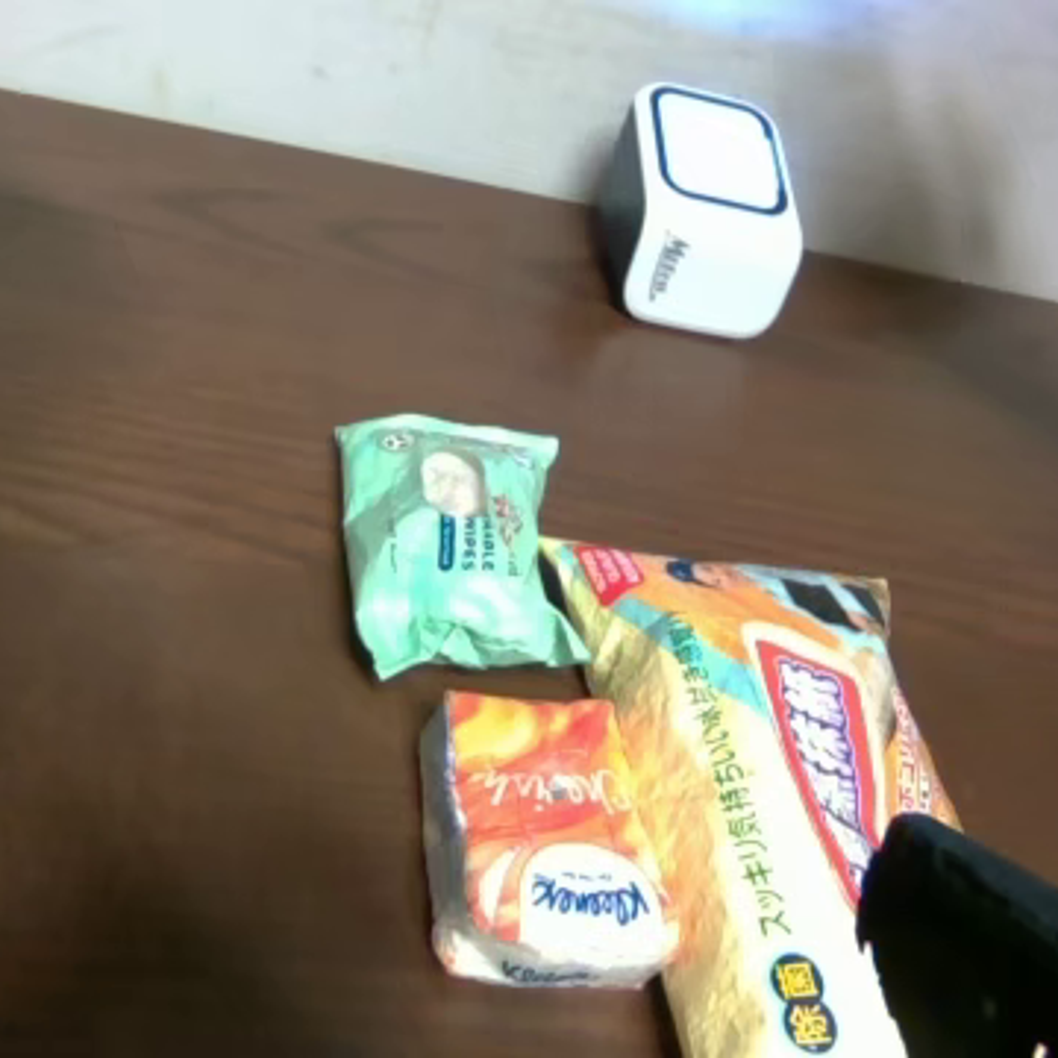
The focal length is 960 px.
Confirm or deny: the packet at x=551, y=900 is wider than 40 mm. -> yes
